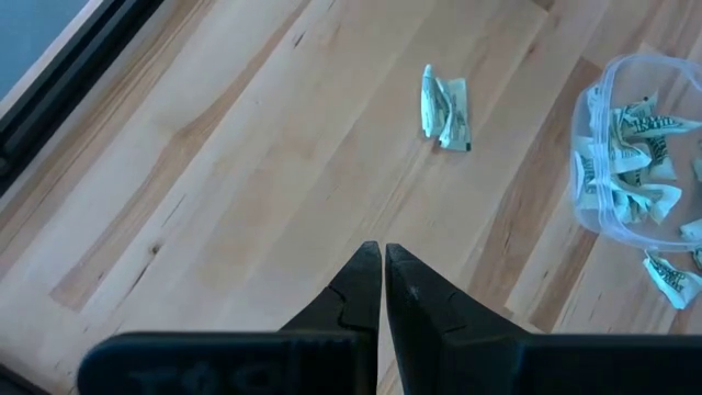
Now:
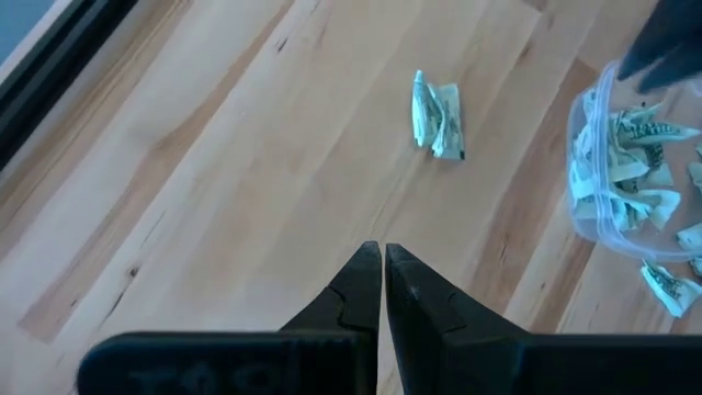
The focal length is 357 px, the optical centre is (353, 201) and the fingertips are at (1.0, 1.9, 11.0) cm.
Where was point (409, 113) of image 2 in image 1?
[418, 106]
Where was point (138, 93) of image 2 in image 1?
[163, 85]
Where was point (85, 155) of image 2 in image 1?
[113, 140]
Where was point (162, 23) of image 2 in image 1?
[186, 20]
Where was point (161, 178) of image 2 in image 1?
[182, 164]
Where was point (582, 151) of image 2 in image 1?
[586, 144]
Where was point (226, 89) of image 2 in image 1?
[245, 81]
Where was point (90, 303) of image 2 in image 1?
[115, 277]
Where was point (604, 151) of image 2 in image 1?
[607, 144]
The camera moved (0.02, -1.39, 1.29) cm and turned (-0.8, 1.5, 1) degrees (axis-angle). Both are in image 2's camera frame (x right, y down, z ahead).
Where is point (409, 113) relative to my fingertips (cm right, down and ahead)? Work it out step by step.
Match in image 1: (418, 106)
Lens distortion: small
With the camera's turn undone = (418, 106) rotated by (0.8, -1.5, -1) degrees = (407, 100)
Shift in y = 100 − 113 = -13 px
Pixels from centre = 100 − 201 = -101 px
Depth = (focal length × move down − pixels from centre × move ahead) / shift = (357 × (-1.39) − (-101) × 1.29) / (-13) = (-496.23 − (-130.29)) / (-13) = -365.94 / (-13) = 28.1 cm
Right of the camera = (x − centre x) × depth / focal length = (409 − 353) × 28.1 / 357 = 4.4 cm
Down from the camera = (y − centre y) × depth / focal length = (113 − 201) × 28.1 / 357 = -6.9 cm
From the fingertips = (right, down, depth) − fingertips = (4.4, -6.9, 28.1) − (1.0, 1.9, 11.0) = (3.4, -8.8, 17.1) cm
If I closed now, would that point be between the fingertips? no
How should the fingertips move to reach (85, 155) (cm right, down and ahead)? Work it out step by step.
Match in image 1: (113, 140)
Lens distortion: small
With the camera's turn undone = (113, 140) rotated by (0.8, -1.5, -1) degrees = (97, 138)
Shift in y = 138 − 155 = -17 px
Pixels from centre = 138 − 201 = -63 px
Depth = (focal length × move down − pixels from centre × move ahead) / shift = (357 × (-1.39) − (-63) × 1.29) / (-17) = (-496.23 − (-81.27)) / (-17) = -414.96 / (-17) = 24.4 cm
Right of the camera ≈ -18.6 cm
Down from the camera ≈ -3.2 cm
From the fingertips = (right, down, depth) − fingertips = (-18.6, -3.2, 24.4) − (1.0, 1.9, 11.0) = (-19.6, -5.1, 13.4) cm
If I closed now, would that point be between the fingertips? no
